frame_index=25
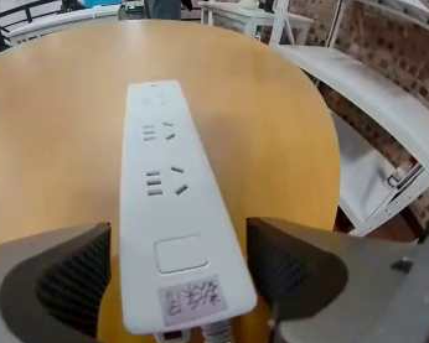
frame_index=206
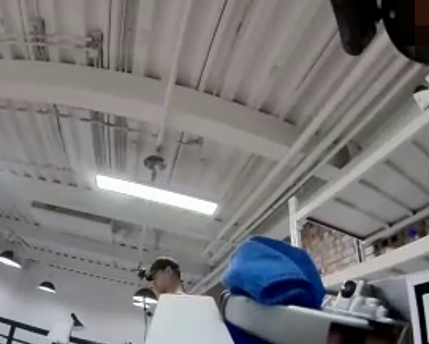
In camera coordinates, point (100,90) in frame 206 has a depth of 165.2cm.
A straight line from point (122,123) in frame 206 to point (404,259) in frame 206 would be 226.3cm long.
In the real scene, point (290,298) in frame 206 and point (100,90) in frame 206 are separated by 186.8cm, point to point.
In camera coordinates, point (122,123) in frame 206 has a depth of 221.1cm.
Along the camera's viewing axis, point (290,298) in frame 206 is 13.3cm out.
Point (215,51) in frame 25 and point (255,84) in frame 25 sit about 16.4cm from each other.
